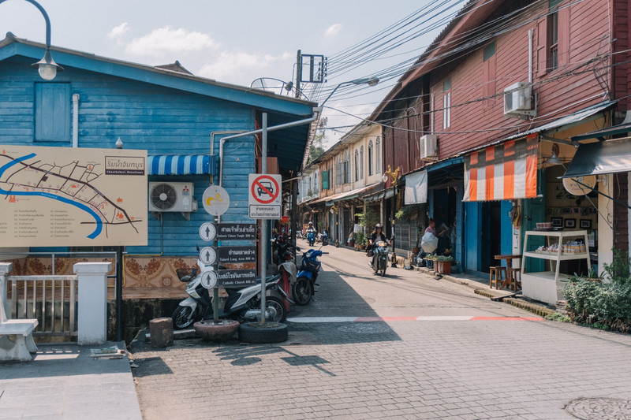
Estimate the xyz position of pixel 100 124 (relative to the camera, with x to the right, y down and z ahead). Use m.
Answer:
(-4.63, -1.83, 11.23)

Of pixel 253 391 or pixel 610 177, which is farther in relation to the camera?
pixel 610 177

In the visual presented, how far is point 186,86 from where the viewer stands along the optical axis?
10945 millimetres

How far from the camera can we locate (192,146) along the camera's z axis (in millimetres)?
11297

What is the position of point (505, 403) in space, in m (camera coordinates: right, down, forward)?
(1.93, 1.96, 5.28)

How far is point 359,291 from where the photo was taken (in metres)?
14.1

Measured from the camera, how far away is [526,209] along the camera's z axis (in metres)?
13.1

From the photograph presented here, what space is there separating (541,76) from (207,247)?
9139 millimetres

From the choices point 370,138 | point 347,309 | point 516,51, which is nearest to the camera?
point 347,309

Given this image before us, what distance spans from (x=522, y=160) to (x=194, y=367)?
7899 millimetres

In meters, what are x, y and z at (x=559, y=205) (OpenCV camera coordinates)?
(6.04, -0.12, 12.91)

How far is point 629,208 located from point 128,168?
27.7 ft

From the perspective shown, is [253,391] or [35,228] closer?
[253,391]

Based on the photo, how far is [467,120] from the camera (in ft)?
55.8

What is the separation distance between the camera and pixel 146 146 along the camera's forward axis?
11281 millimetres

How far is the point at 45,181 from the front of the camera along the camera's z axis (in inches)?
305

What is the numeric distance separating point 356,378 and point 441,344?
2.23 metres

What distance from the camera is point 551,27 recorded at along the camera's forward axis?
12273mm

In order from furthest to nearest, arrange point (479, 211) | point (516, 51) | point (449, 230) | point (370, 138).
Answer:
point (370, 138) → point (449, 230) → point (479, 211) → point (516, 51)

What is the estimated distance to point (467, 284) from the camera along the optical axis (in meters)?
15.1

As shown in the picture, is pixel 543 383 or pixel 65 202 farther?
pixel 65 202

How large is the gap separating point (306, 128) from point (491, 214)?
272 inches

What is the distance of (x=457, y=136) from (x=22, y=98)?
13071 mm
